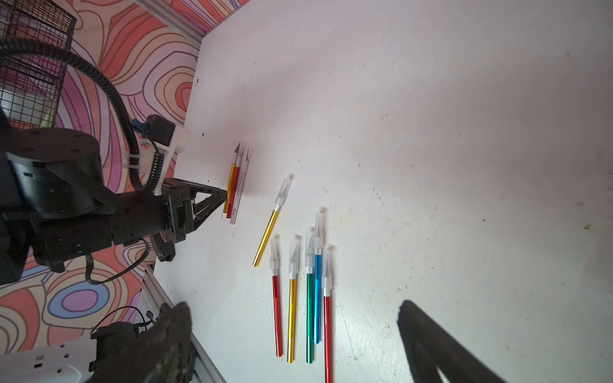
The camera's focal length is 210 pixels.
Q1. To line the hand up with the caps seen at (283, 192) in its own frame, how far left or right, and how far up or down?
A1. 2.2 cm to the left and 6.2 cm down

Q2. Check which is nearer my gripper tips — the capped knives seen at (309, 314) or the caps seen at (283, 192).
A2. the capped knives

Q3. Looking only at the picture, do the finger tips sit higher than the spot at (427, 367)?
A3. yes

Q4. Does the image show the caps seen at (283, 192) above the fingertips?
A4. yes

